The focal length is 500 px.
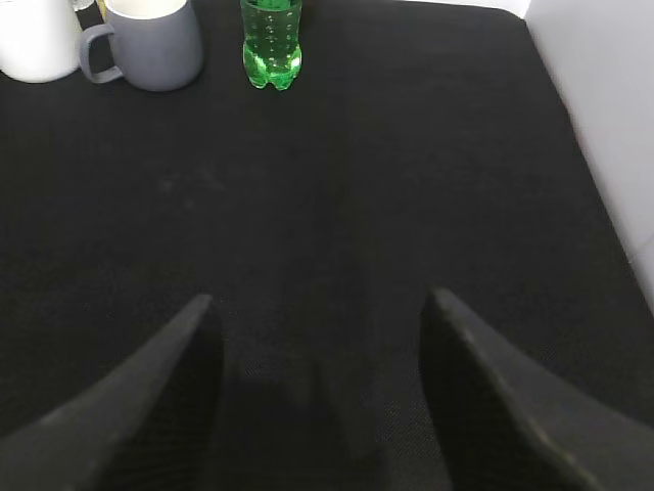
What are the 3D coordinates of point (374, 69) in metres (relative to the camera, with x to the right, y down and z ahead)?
(0.050, -0.176, 0.560)

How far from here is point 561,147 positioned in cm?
50.3

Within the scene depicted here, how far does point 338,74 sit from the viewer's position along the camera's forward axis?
54.9 centimetres

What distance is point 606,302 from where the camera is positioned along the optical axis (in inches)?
15.55

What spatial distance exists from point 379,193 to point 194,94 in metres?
0.217

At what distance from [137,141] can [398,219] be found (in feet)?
0.809

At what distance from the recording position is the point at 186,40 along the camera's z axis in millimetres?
466

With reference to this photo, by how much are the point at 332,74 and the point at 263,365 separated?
1.100 feet

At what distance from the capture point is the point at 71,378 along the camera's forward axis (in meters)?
0.325

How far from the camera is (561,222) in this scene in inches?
17.40

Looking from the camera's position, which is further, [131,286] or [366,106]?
[366,106]

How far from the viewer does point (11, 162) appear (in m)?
0.435

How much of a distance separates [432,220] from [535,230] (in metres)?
0.089

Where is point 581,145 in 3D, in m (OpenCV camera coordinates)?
(0.261, -0.084, 0.521)

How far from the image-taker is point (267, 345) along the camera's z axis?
35.2cm

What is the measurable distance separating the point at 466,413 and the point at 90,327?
0.319 metres

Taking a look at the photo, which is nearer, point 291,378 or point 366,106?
point 291,378

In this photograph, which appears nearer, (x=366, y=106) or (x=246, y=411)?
(x=246, y=411)

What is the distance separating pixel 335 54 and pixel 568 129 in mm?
263

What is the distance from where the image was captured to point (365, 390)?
33.8cm

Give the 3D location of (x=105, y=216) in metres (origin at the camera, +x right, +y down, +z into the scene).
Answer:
(-0.180, -0.009, 0.406)
